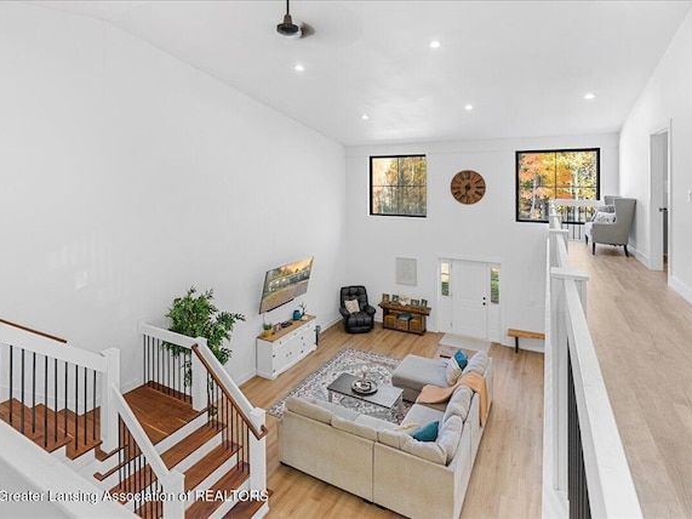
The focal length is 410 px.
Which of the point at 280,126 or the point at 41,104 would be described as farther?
the point at 280,126

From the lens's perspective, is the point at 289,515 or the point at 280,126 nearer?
the point at 289,515

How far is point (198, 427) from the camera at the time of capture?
4810mm

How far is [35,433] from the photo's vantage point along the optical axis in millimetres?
3422

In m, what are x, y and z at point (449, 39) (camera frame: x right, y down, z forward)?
(1.08, -2.30, 4.30)

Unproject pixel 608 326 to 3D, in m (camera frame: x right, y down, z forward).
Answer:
(1.85, 0.47, 2.90)

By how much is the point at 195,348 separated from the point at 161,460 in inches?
48.7

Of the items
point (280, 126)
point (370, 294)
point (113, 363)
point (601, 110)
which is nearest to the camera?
point (113, 363)

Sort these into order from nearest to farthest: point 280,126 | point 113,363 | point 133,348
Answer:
point 113,363 → point 133,348 → point 280,126

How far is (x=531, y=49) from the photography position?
172 inches

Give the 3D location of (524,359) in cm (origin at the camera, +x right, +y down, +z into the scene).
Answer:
(360, 202, 832)

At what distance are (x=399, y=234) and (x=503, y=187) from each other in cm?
254

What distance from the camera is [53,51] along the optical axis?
4226 millimetres

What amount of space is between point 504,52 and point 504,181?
14.8ft

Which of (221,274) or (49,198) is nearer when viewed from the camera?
(49,198)

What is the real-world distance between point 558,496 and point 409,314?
7412 mm

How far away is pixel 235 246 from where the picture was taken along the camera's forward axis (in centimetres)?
674

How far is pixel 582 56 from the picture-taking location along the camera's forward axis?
14.6 feet

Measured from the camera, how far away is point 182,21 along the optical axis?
451 cm

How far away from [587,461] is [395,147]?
9.33 meters

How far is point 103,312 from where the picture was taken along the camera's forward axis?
4816mm

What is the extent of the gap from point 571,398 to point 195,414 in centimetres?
412

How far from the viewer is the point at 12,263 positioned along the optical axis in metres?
3.97
